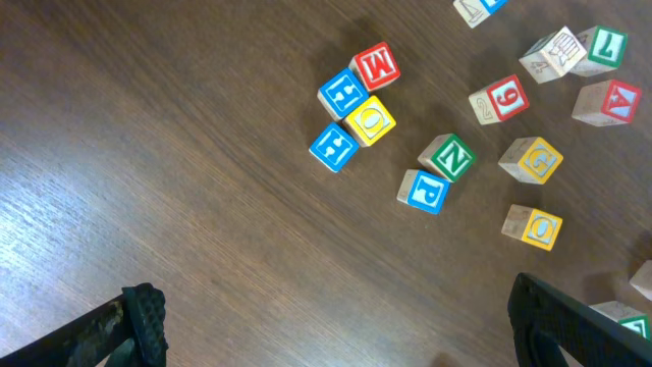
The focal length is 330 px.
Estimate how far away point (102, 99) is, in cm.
28.4
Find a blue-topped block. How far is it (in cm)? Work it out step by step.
Pixel: (342, 95)
Edge pixels: (326, 107), (360, 81)
Size in the image = √((360 - 326)² + (107 - 81)²) = 43 px
Physical size ≈ 3.5 cm
Distance from the camera = focal length × physical size / size in the image = 330 × 3.5 / 43 = 26.9 cm
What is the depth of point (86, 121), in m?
0.284
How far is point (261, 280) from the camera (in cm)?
30.5
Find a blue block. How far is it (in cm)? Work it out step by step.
Pixel: (333, 148)
Edge pixels: (322, 162), (346, 133)
Size in the image = √((346 - 322)² + (162 - 133)²) = 38 px
Physical size ≈ 3.1 cm
Distance from the camera = focal length × physical size / size in the image = 330 × 3.1 / 38 = 26.9 cm
